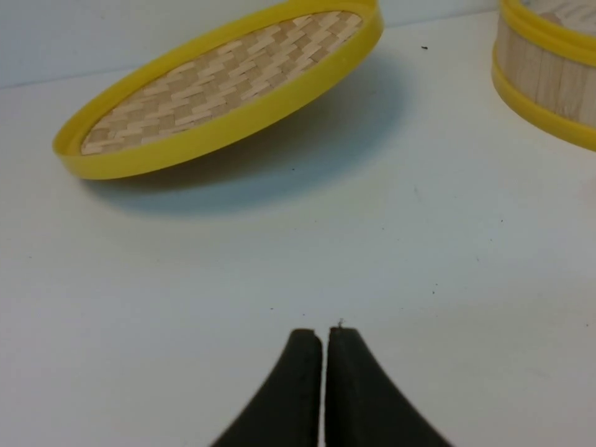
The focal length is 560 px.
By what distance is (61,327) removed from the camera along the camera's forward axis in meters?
0.300

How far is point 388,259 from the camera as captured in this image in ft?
1.019

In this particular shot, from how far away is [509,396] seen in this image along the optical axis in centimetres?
24.1

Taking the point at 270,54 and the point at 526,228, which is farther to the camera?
the point at 270,54

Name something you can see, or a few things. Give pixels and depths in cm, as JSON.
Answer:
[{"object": "basket", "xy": [583, 99], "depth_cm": 35.2}]

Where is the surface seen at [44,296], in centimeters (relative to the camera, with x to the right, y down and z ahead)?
(-14.2, 4.1, 31.8)

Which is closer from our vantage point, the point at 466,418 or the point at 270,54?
the point at 466,418

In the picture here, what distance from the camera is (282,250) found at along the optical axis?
0.325 meters

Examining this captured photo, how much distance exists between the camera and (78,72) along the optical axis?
526mm

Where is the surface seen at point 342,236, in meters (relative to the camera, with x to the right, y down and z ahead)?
(0.026, 0.008, 0.329)

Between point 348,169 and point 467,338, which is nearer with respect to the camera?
point 467,338

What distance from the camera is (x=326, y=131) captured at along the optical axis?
1.365ft

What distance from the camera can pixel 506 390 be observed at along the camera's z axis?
0.244m

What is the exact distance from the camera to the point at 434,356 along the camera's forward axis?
0.854 ft

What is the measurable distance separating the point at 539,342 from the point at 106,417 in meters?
0.202

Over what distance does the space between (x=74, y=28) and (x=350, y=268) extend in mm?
354

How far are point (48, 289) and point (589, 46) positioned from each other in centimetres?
34.6

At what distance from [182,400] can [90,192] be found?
0.189 metres
